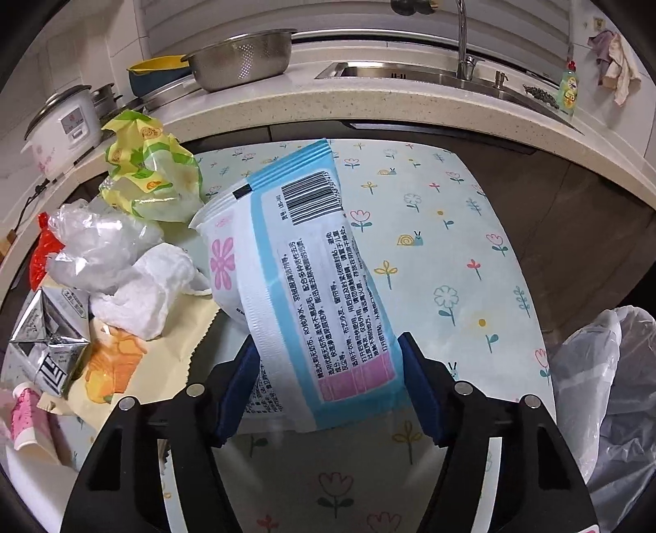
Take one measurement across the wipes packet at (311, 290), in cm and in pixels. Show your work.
Actual size ≈ 4.9 cm
Edges: (245, 313), (368, 271)
Size in pixels = √((368 - 245)² + (313 - 271)²) = 130 px
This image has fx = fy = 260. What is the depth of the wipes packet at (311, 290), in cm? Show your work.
Depth = focal length × actual size / size in pixels = 260 × 4.9 / 130 = 9.8 cm
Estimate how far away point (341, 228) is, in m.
0.093
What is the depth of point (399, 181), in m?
0.220
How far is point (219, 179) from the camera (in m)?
0.257
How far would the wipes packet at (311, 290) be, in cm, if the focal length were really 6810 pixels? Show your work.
Depth = focal length × actual size / size in pixels = 6810 × 4.9 / 130 = 256.7 cm
